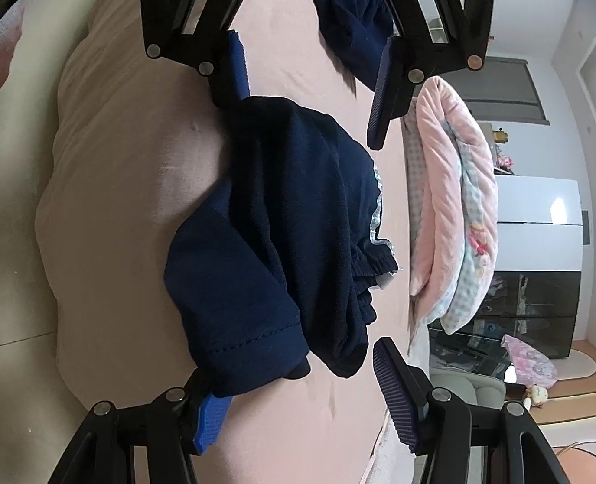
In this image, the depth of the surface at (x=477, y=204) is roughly 86.4 cm.
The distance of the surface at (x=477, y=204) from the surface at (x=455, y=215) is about 13.7 cm.
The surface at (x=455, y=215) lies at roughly 84.4 cm from the camera.
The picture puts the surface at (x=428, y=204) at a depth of 91.5 cm.
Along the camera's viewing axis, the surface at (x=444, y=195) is 86.0 cm out.
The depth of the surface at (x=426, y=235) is 90.9 cm.
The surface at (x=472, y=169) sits 85.9 cm from the camera.
